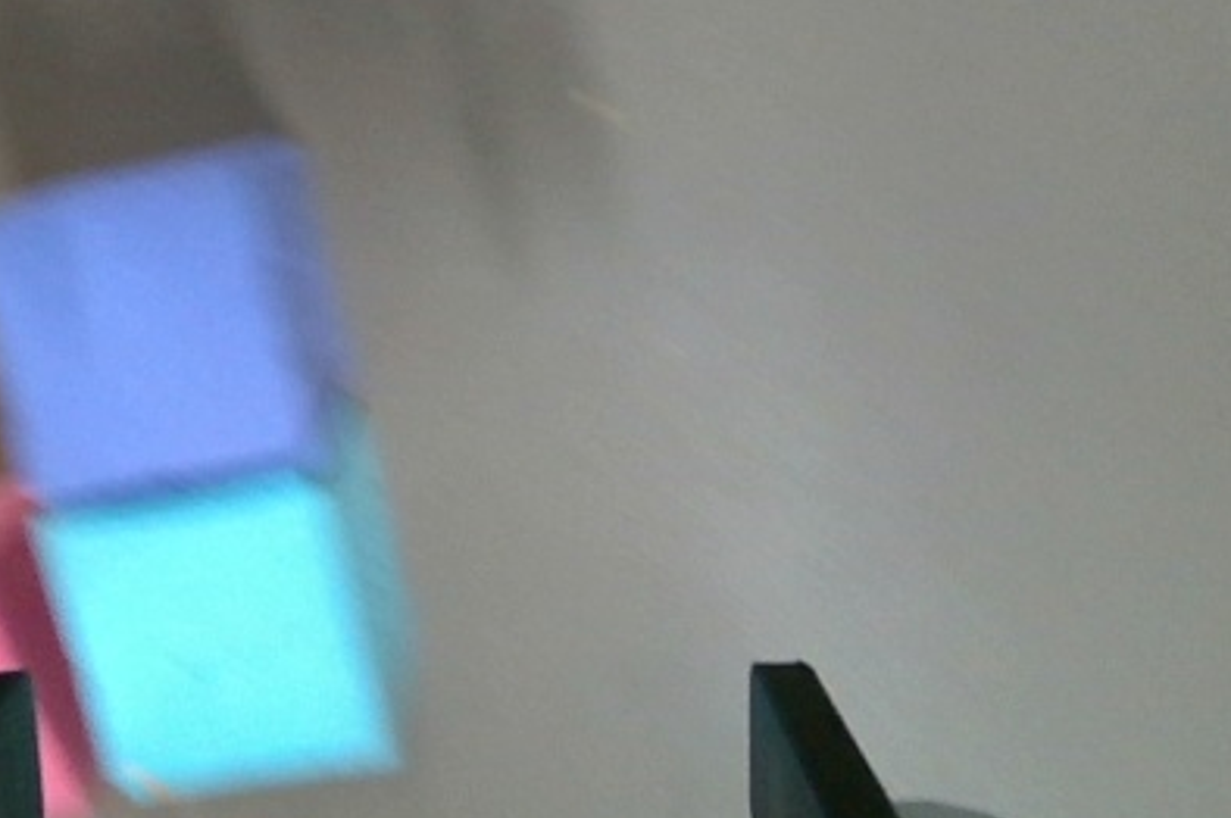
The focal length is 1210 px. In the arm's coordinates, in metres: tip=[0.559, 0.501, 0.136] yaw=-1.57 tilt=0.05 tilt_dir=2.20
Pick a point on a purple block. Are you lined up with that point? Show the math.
Purple block: at (142, 316)
Spot straight below the gripper: (449, 402)
Offset right in the image ≈ -0.051 m
Offset up in the image ≈ 0.038 m
Image right, in the arm's axes = (cos(yaw), sin(yaw)) = (cos(-1.57), sin(-1.57)) = (0.001, -1.000)
Image up, in the arm's axes = (-sin(yaw), cos(yaw)) = (1.000, 0.001)
Move = offset right × image right + offset up × image up = -0.051 × (0.001, -1.000) + 0.038 × (1.000, 0.001) = (0.038, 0.051) m
Goal = tip + move = (0.559, 0.501) + (0.038, 0.051) = (0.597, 0.552) m
Length of the move = √(0.038² + 0.051²) = 0.064 m
Lined up (within 0.02 m)? 0.064 ≥ 0.02, so no
